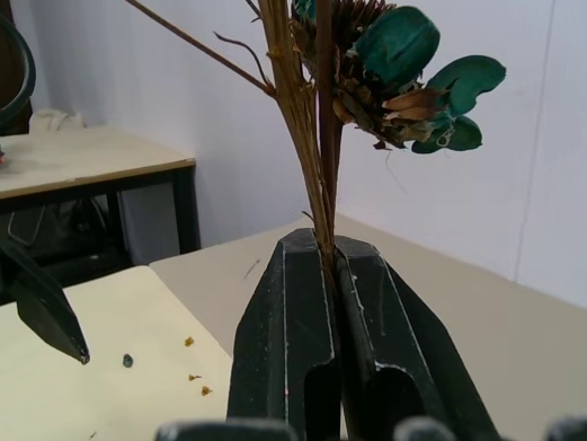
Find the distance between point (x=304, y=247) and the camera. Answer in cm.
8.3 centimeters
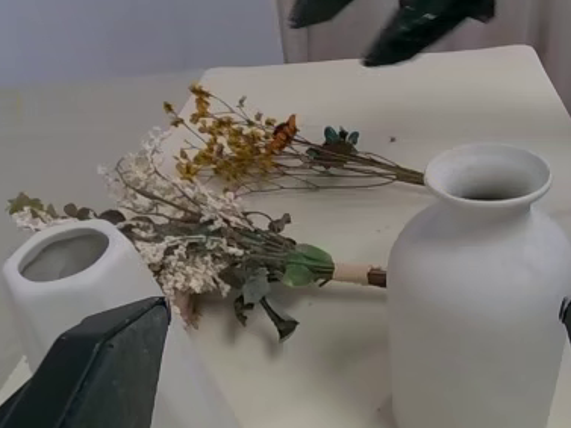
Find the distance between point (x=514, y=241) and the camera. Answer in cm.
20.8 centimeters
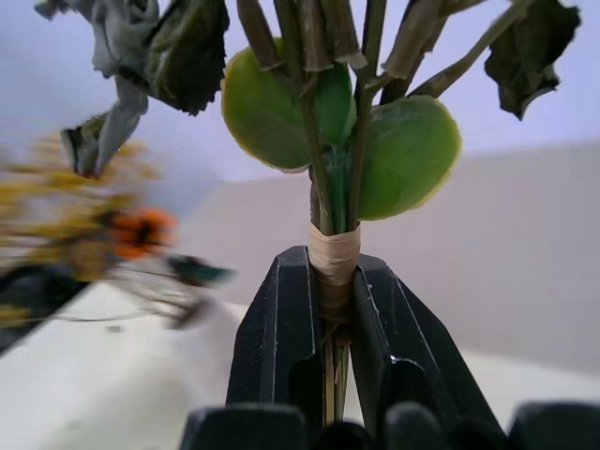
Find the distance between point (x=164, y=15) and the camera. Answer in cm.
7.2 centimeters
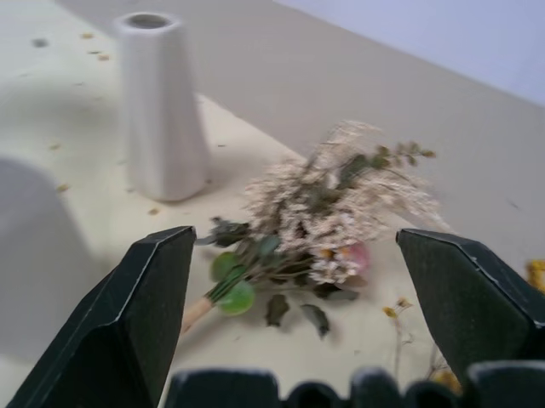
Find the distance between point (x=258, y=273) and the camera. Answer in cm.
23.3 centimeters
